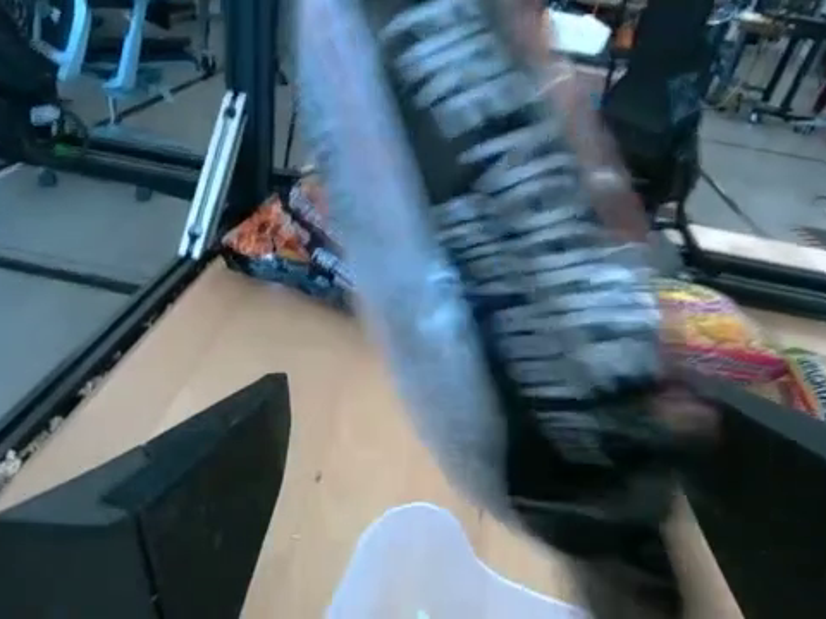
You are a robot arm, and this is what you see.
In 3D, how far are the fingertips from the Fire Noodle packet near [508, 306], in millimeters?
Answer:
39
